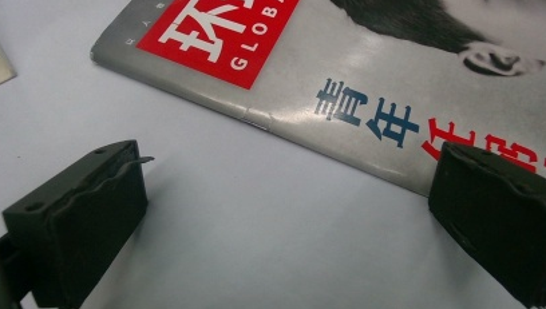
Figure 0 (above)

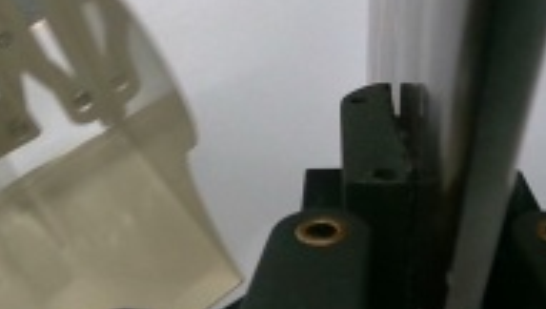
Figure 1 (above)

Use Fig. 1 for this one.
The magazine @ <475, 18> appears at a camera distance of forty-nine millimetres.
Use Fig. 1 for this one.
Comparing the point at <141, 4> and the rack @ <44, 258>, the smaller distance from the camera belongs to the rack @ <44, 258>.
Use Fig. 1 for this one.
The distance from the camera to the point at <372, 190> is eighty-four millimetres.
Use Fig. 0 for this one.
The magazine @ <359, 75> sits one hundred eleven millimetres from the camera.
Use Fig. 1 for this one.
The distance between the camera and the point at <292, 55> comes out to four hundred fourteen millimetres.
